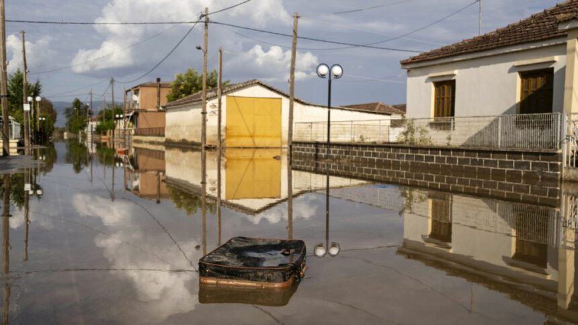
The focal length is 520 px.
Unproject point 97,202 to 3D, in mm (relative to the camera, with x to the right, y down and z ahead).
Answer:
(-3892, 814, 10562)

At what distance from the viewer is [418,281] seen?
5004mm

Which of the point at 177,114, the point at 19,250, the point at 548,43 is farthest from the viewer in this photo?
the point at 177,114

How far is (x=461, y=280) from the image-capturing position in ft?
16.6

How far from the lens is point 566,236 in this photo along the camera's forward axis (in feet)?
23.7

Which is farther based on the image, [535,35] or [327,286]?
[535,35]

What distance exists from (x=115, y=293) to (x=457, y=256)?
12.4 feet

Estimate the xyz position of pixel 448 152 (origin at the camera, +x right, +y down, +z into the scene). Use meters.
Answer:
(5.51, -0.36, 17.92)

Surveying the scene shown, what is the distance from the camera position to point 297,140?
1091 inches

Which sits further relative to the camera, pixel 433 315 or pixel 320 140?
pixel 320 140

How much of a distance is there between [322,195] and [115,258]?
22.2ft

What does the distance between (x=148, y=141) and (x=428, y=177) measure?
45.1 meters

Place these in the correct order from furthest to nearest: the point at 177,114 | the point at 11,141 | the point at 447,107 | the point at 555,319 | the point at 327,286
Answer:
the point at 177,114, the point at 11,141, the point at 447,107, the point at 327,286, the point at 555,319

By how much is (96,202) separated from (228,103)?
26448 mm

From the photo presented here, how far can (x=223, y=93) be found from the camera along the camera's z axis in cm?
3619

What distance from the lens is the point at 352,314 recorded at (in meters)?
4.10

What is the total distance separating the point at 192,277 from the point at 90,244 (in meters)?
2.17

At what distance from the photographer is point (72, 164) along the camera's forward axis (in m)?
22.0

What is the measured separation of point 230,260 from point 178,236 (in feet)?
6.92

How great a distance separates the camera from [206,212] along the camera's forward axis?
9.20 m

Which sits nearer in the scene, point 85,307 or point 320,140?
point 85,307

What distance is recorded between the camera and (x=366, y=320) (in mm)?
3973

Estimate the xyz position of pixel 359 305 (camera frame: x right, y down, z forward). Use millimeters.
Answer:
(590, 1188, 4316)
